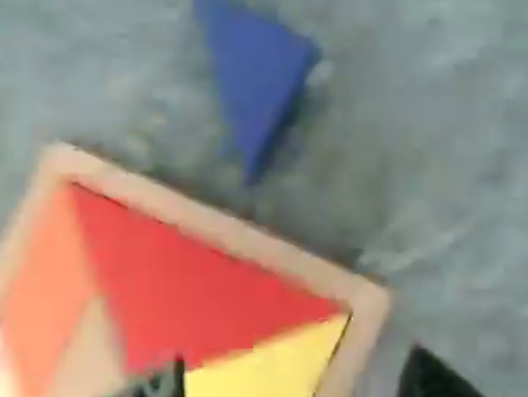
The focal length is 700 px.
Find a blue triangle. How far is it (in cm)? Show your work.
Pixel: (253, 63)
Opposite edges: (217, 87), (323, 60)
Apparent size = sqrt((323 - 217)**2 + (87 - 60)**2) = 109 px
Physical size ~ 3.6 cm
Distance from the camera = focal length * physical size / apparent size = 700 * 3.6 / 109 = 23.1 cm
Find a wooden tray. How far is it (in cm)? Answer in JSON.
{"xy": [366, 304], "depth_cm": 21.5}
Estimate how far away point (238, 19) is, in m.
0.232
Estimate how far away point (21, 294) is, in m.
0.234
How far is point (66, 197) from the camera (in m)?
0.229
